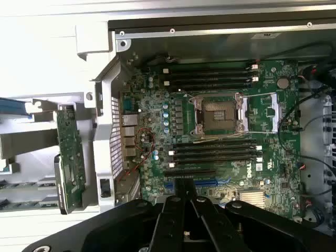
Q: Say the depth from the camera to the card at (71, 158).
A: About 31.3 cm.
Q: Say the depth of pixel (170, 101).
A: About 35.8 cm.
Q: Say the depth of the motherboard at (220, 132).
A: About 36.1 cm.
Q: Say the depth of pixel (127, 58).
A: About 26.2 cm.
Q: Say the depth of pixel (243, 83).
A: About 35.4 cm.
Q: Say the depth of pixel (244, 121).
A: About 35.3 cm.
